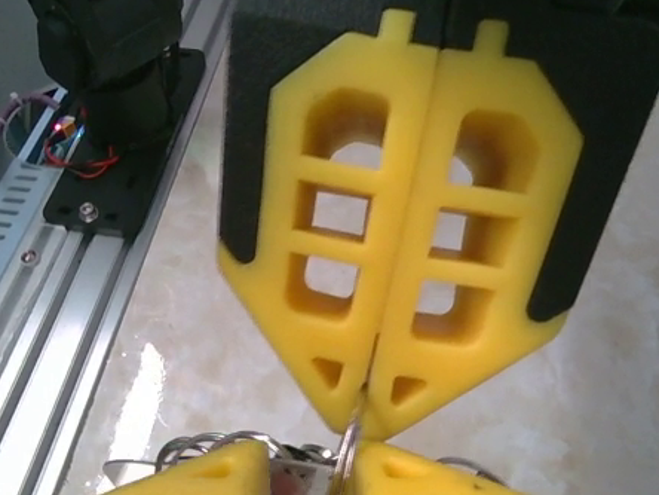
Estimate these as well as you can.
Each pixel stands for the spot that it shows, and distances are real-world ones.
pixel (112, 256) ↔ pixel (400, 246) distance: 35 centimetres
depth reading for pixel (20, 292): 38 centimetres
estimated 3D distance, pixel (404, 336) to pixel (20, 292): 36 centimetres
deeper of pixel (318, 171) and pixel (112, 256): pixel (112, 256)
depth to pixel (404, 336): 9 centimetres
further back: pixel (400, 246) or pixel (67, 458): pixel (67, 458)
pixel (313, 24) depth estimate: 7 centimetres
